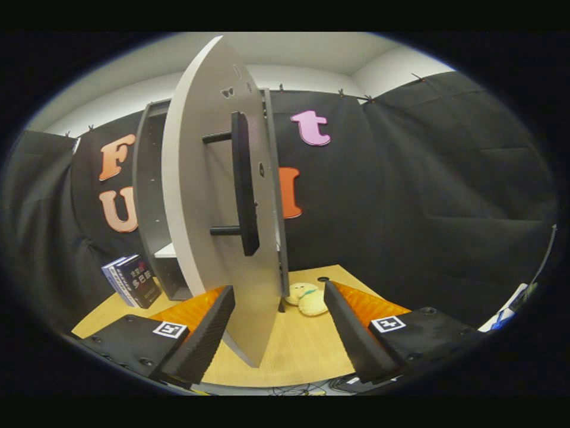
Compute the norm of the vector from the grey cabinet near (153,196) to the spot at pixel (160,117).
322 millimeters
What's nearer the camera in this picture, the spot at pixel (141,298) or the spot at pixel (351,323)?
the spot at pixel (351,323)
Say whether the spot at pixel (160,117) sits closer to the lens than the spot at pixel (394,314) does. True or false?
false
